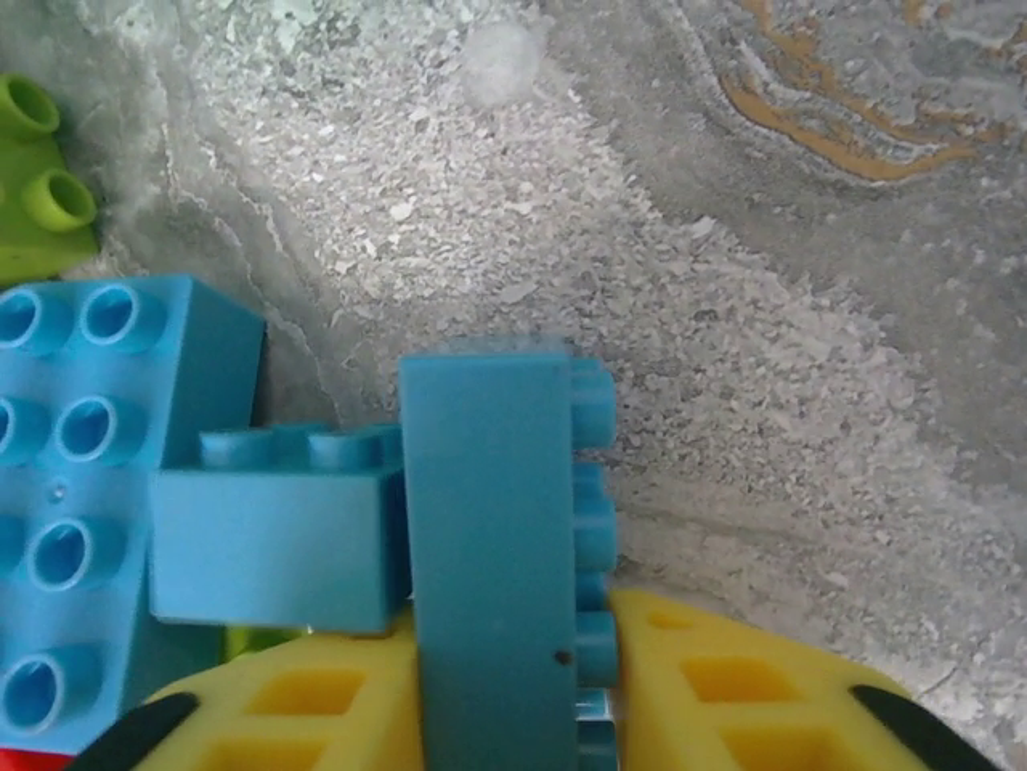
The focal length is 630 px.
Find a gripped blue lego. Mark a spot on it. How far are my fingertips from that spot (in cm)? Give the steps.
Where the fingertips would meet: pixel (522, 623), depth ≈ 9.3 cm
Gripped blue lego: pixel (491, 514), depth ≈ 7.3 cm
Forward = object depth − fingertip depth = 7.3 − 9.3 = -2.0 cm
Right of the fingertips ≈ -0.4 cm
Down from the fingertips ≈ -2.1 cm
Straight-line distance = √(forward² + right² + down²) = √((-2.0)² + (-0.4)² + (-2.1)²) = 2.9 cm
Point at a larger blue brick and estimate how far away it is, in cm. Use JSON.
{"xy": [81, 482], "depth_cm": 8.3}
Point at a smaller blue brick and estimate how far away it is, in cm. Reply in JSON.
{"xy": [273, 524], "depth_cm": 7.8}
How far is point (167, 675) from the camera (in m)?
0.083
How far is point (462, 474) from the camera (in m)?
0.072
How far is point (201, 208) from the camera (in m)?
0.107
